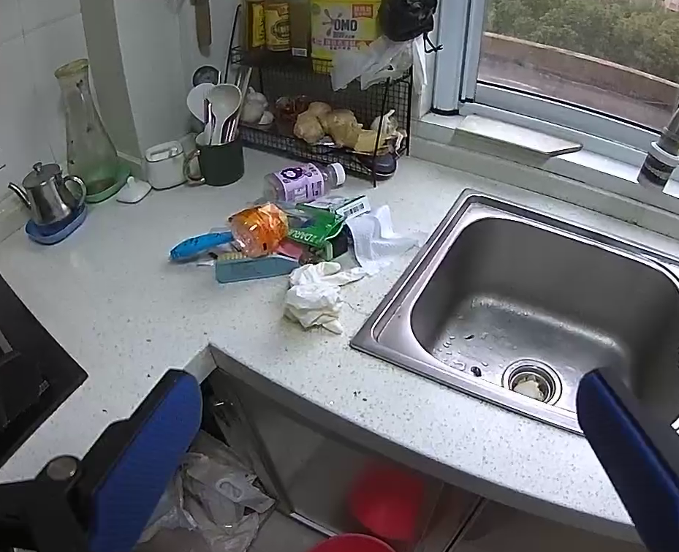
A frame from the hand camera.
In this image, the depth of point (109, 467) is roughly 72 mm.
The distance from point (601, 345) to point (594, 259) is 174 mm.
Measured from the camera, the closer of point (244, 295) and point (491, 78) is point (244, 295).
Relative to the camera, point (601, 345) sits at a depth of 704 mm.
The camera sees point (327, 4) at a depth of 654 mm.
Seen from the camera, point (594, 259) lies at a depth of 652 mm.
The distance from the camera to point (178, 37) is 727 mm.
